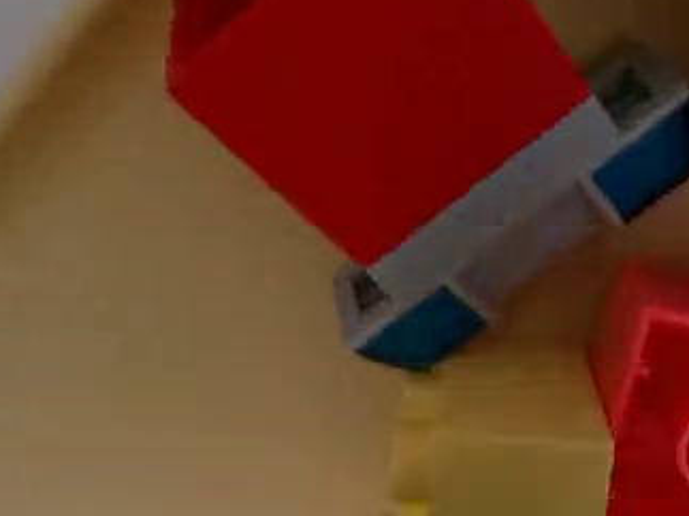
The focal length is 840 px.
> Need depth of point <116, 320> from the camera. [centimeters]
The camera is 12.6 cm from point <116, 320>.
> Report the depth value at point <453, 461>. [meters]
Looks like 0.090 m.
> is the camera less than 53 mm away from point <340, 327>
no
